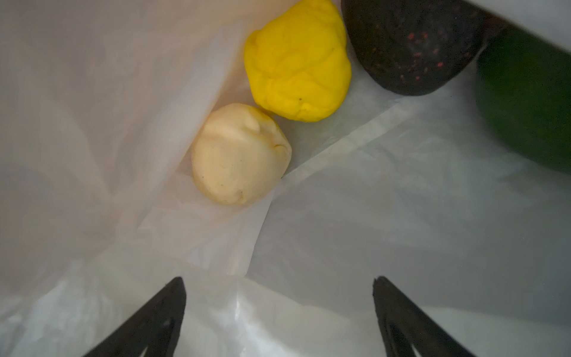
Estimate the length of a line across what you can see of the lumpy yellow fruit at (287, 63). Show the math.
Physical size ≈ 6.2 cm
Opposite edges: (246, 70), (346, 54)
Apparent size = sqrt((346 - 246)^2 + (70 - 54)^2) = 101 px
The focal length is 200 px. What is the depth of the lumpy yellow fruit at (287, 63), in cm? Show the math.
Depth = focal length * physical size / apparent size = 200 * 6.2 / 101 = 12.3 cm
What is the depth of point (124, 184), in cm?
25.2
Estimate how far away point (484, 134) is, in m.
0.130
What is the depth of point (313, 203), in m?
0.167
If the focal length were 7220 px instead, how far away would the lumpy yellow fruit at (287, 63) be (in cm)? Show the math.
Depth = focal length * physical size / apparent size = 7220 * 6.2 / 101 = 443.2 cm
